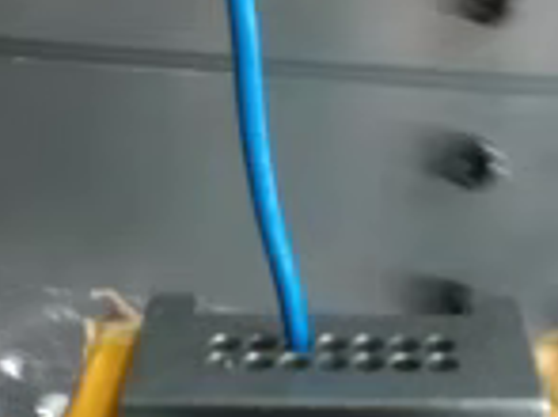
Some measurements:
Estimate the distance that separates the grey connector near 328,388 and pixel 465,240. approximately 11.3 cm
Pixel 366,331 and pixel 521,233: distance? approximately 10.2 cm
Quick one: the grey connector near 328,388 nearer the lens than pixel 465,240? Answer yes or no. yes
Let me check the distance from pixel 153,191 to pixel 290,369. approximately 12.5 cm
